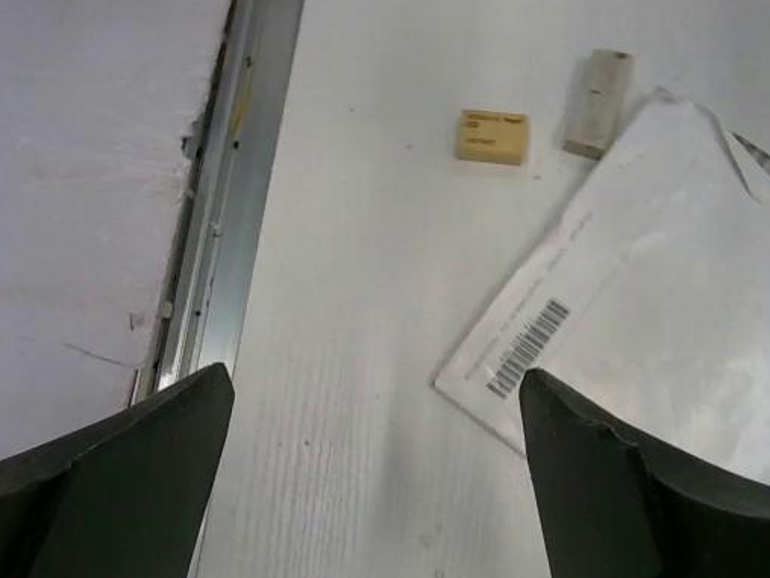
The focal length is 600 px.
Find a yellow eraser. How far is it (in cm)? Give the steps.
Pixel: (491, 137)
Endpoints: (458, 134), (526, 140)
Size in the image = sqrt((526 - 458)^2 + (140 - 134)^2) = 68 px
True size: about 3.3 cm
Depth = focal length * true size / size in the image = 600 * 3.3 / 68 = 29.1 cm
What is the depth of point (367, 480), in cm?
26.4
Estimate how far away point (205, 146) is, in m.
0.32
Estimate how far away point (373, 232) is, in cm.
29.2
